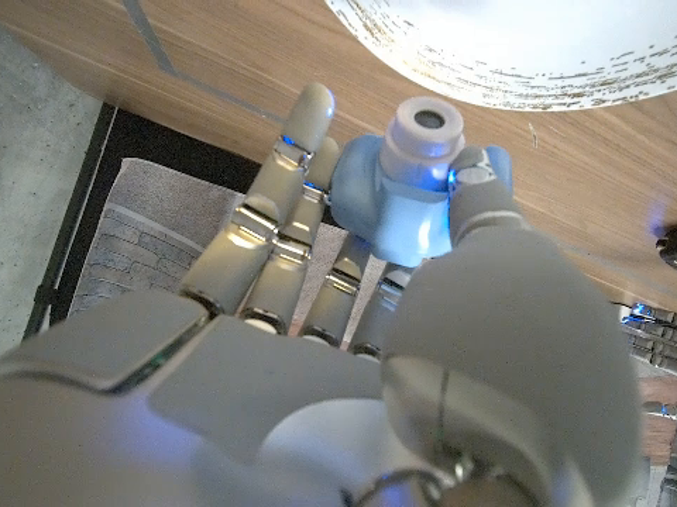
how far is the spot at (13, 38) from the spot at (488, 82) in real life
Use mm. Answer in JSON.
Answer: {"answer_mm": 630}
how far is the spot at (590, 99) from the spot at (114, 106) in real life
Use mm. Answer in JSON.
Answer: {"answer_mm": 734}
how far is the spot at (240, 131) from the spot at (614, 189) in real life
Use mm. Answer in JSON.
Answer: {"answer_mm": 507}
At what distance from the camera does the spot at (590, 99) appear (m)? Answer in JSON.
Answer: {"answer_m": 0.20}
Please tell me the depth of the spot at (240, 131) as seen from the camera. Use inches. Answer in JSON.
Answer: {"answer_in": 20}
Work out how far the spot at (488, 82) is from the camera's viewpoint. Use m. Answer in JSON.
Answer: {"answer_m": 0.22}
